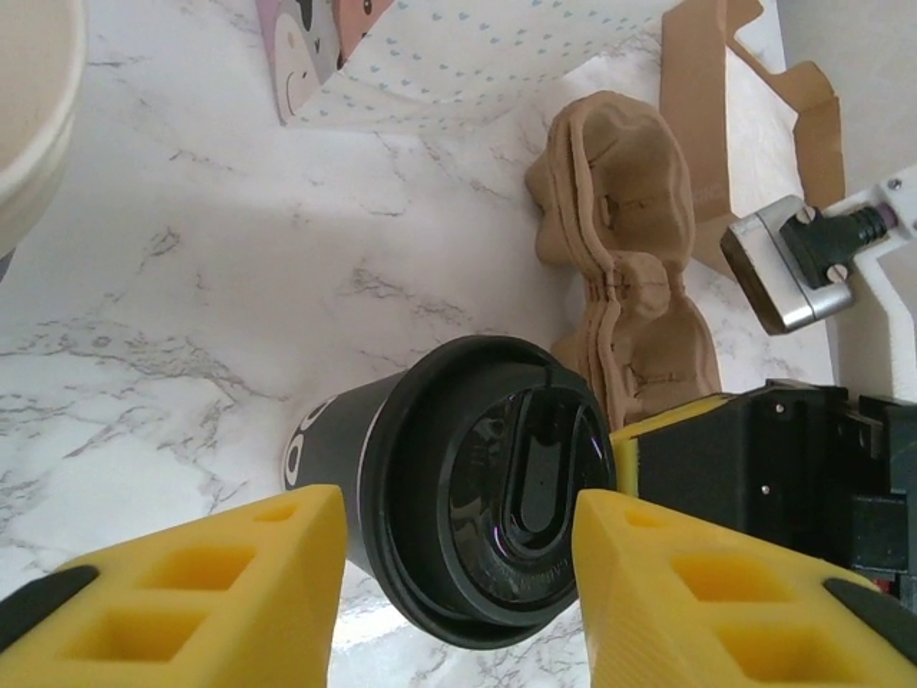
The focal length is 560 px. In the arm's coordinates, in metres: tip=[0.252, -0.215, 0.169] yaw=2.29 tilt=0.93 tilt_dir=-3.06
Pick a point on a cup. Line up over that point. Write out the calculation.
Cup: pixel (460, 457)
Going straight down, the gripper lands at: (212, 472)
Offset right in the picture ≈ 0.028 m
Offset up in the picture ≈ 0.009 m
Picture right, in the arm's axes = (cos(yaw), sin(yaw)) = (cos(2.29), sin(2.29)) = (-0.659, 0.752)
Picture up, in the arm's axes = (-sin(yaw), cos(yaw)) = (-0.752, -0.659)
Move = offset right × picture right + offset up × picture up = 0.028 × (-0.659, 0.752) + 0.009 × (-0.752, -0.659) = (-0.025, 0.015) m
Goal = tip + move = (0.252, -0.215) + (-0.025, 0.015) = (0.227, -0.200) m
Distance to move = √((-0.025)² + 0.015²) = 0.029 m
Lined up before the move (within 0.02 m)? 0.029 ≥ 0.02, so no
